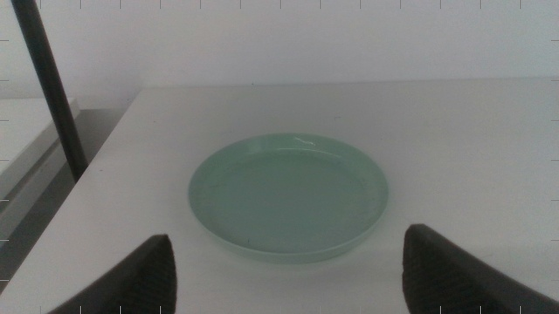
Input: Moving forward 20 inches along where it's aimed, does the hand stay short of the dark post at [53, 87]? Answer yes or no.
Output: No.
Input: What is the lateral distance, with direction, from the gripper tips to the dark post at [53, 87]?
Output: Left by 8.9 inches.
